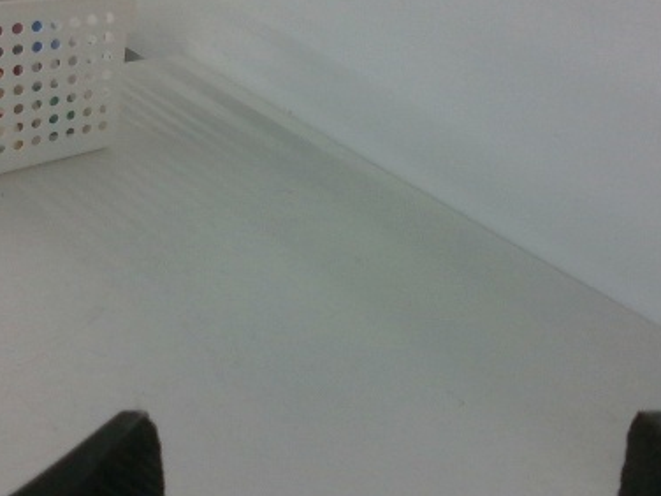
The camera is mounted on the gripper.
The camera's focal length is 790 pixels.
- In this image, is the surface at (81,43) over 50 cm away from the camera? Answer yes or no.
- yes
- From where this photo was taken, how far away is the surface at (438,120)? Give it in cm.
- approx. 71.8 cm
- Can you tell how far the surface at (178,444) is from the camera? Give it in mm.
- approx. 442 mm
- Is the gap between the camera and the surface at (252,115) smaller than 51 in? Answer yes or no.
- yes
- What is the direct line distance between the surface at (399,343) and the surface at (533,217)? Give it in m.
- approx. 0.206 m
